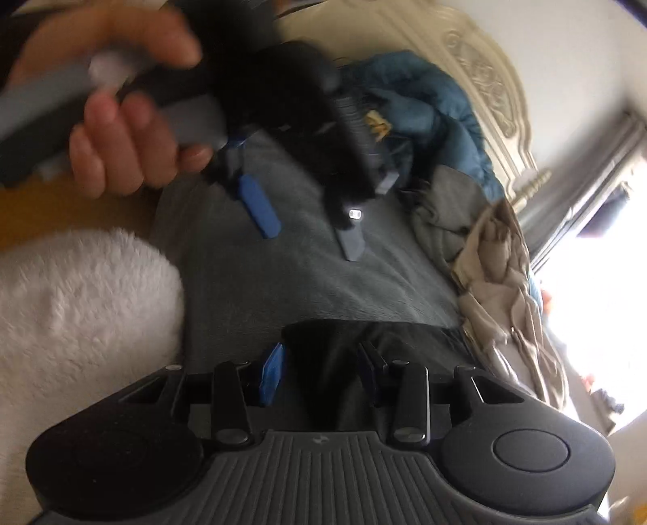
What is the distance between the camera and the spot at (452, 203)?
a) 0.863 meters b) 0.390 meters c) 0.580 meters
c) 0.580 meters
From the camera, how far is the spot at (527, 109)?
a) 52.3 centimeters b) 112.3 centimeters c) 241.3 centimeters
b) 112.3 centimeters
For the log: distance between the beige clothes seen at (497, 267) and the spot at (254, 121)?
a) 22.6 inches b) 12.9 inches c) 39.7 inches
a) 22.6 inches
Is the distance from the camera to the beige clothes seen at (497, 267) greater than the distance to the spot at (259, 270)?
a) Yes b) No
a) Yes
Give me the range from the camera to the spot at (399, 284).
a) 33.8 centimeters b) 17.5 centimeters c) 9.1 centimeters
a) 33.8 centimeters
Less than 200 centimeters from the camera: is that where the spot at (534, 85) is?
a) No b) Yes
b) Yes
